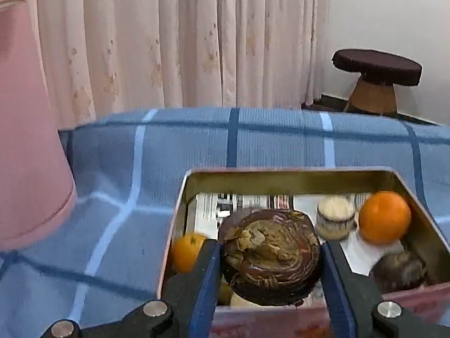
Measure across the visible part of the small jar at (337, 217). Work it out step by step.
True size ~ 3.2 cm
Opposite edges: (316, 217), (354, 218)
Size in the image = sqrt((354 - 316)**2 + (218 - 217)**2) = 38 px
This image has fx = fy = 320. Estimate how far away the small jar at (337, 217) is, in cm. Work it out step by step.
Depth = focal length * true size / size in the image = 320 * 3.2 / 38 = 26.9 cm
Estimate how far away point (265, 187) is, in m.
0.301
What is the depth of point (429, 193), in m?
0.327
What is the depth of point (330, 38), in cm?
242.6
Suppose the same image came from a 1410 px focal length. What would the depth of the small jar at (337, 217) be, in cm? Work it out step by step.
Depth = focal length * true size / size in the image = 1410 * 3.2 / 38 = 118.7 cm
